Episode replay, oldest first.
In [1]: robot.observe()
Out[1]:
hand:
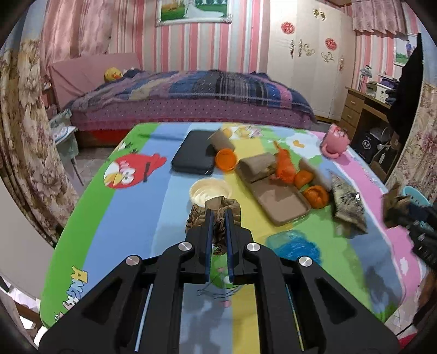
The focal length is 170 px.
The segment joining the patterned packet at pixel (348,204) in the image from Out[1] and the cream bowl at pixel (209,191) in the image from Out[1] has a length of 9.0 in.
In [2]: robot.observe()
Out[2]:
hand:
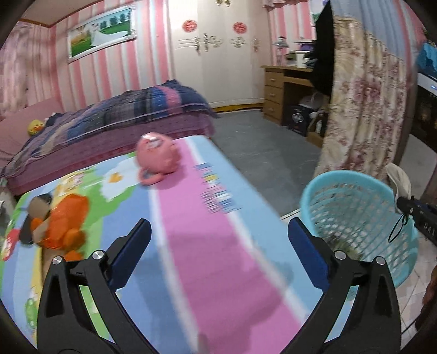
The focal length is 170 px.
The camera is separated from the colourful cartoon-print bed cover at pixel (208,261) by 7.0 in.
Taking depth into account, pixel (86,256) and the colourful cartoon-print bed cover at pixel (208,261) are 7.3 in apart.
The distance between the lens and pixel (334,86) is 19.2 in.
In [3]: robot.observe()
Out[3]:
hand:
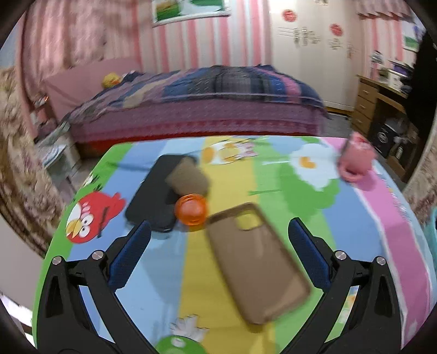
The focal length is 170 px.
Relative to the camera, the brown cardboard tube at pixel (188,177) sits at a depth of 8.9 in.
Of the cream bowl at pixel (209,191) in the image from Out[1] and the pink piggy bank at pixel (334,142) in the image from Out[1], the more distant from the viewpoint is the pink piggy bank.
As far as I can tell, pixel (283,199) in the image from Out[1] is 10.1 in from the camera.
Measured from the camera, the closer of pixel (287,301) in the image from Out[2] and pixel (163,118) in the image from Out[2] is pixel (287,301) in the image from Out[2].
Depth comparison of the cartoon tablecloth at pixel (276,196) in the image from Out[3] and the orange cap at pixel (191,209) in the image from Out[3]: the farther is the cartoon tablecloth.
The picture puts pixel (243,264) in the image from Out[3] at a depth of 6.5 in.
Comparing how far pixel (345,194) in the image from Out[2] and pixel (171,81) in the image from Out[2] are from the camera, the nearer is pixel (345,194) in the image from Out[2].
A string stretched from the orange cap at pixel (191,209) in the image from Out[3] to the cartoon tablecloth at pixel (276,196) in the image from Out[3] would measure 5.0 in.
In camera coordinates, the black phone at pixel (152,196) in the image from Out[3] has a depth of 9.3 in.
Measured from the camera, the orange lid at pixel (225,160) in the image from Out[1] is 12.3 in away.
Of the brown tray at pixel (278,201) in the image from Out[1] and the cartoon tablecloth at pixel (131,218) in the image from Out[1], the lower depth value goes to the cartoon tablecloth.
